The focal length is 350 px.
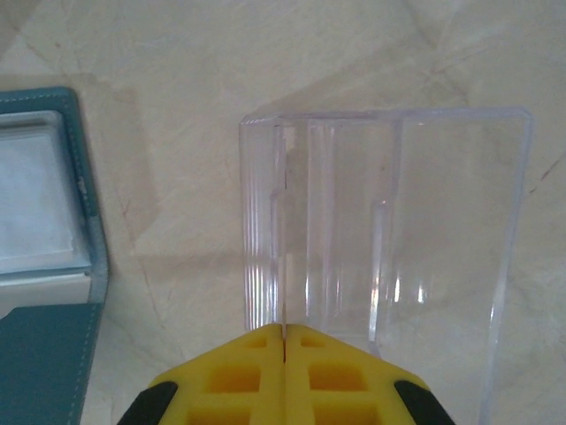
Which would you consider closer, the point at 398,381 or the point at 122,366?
the point at 398,381

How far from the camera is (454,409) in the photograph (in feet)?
0.594

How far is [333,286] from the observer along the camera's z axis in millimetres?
166

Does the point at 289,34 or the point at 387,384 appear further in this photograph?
the point at 289,34

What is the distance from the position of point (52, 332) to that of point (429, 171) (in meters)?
0.179

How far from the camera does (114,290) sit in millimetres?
171

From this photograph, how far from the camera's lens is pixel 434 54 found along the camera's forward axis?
0.469 ft

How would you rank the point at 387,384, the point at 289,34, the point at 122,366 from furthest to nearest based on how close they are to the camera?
the point at 122,366 → the point at 289,34 → the point at 387,384

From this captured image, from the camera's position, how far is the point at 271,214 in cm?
16.0

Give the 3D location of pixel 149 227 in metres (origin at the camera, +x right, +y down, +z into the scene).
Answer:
(-0.061, 0.007, 0.164)

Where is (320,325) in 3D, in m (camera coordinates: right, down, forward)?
(0.021, 0.055, 0.171)

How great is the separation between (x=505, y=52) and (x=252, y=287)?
0.491 ft

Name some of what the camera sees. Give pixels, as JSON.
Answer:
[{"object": "clear plastic sleeve", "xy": [380, 222]}]

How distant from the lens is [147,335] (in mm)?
176

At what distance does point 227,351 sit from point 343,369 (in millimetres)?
25

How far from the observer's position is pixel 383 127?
15.0cm

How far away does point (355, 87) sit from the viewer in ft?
0.481

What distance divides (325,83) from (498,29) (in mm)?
73
